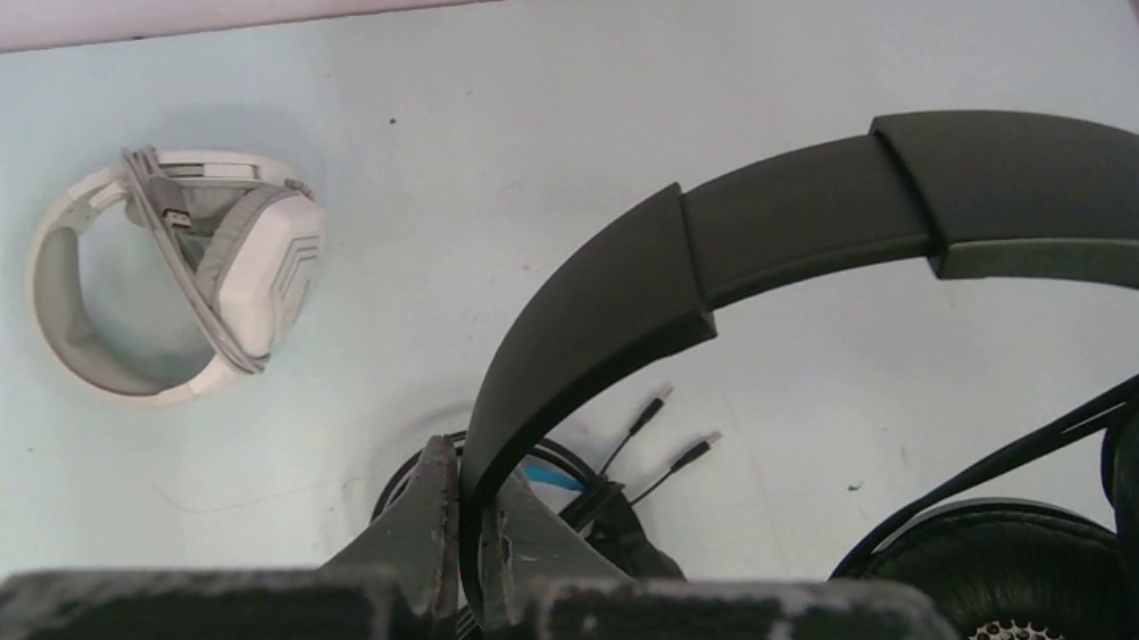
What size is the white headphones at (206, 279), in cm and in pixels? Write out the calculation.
Actual span ≈ 19.3 cm
Endpoints: (32, 266), (308, 287)
Apparent span = √((308 − 32)² + (287 − 266)²) = 277 px
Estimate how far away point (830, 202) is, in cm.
7.9
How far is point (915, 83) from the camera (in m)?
0.585
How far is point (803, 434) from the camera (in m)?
0.511
